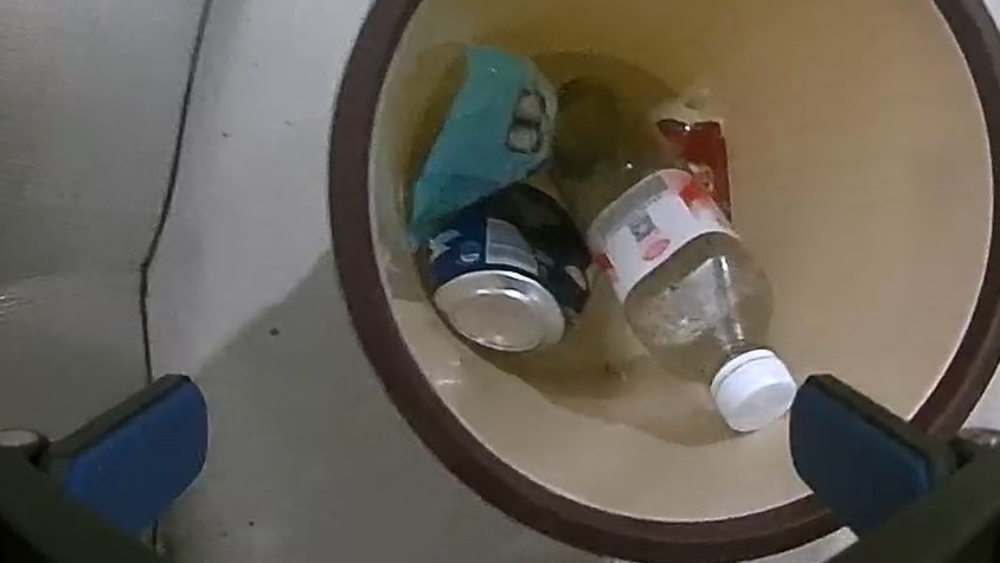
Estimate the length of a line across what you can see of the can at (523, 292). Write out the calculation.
Real size ~ 8.0 cm
Opposite edges: (467, 208), (556, 341)
Size in the image = sqrt((556 - 467)**2 + (341 - 208)**2) = 160 px
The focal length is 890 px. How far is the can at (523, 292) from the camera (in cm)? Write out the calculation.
Depth = focal length * real size / size in the image = 890 * 8.0 / 160 = 44.5 cm
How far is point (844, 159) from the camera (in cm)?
37.9
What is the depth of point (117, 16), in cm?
36.5
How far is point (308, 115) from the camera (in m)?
0.513
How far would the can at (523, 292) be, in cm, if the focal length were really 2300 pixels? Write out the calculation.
Depth = focal length * real size / size in the image = 2300 * 8.0 / 160 = 115.0 cm
